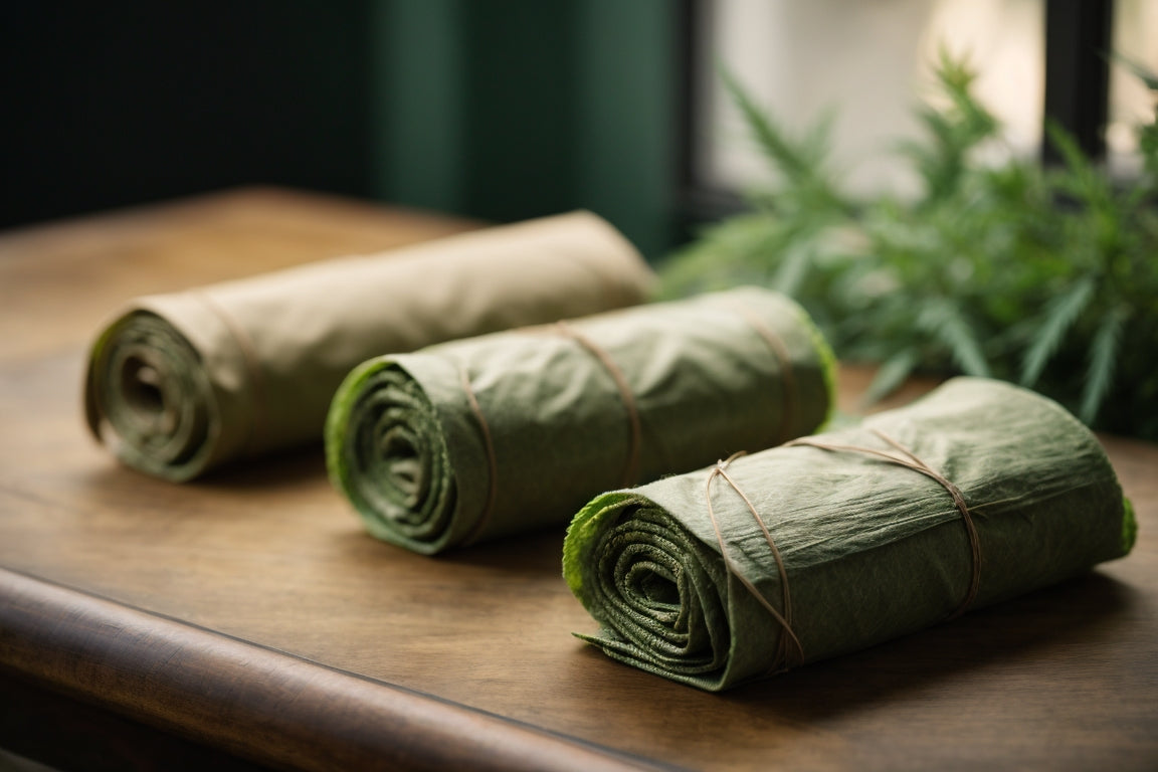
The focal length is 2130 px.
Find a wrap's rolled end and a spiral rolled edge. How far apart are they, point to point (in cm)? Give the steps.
Wrap's rolled end: at (391, 456), depth ~ 55.3 cm
Spiral rolled edge: at (648, 590), depth ~ 47.8 cm
Gap across the image ~ 7.0 cm
Depth gap = 55.3 - 47.8 = 7.5 cm
Straight-line distance = sqrt(gap across the image**2 + depth gap**2) = sqrt(7.0**2 + 7.5**2) = 10.3 cm
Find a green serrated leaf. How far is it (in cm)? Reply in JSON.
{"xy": [1102, 364], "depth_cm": 61.5}
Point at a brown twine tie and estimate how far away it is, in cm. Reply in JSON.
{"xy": [776, 553], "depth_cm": 45.7}
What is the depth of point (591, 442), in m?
0.536
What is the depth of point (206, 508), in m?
0.579
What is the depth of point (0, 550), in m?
0.547
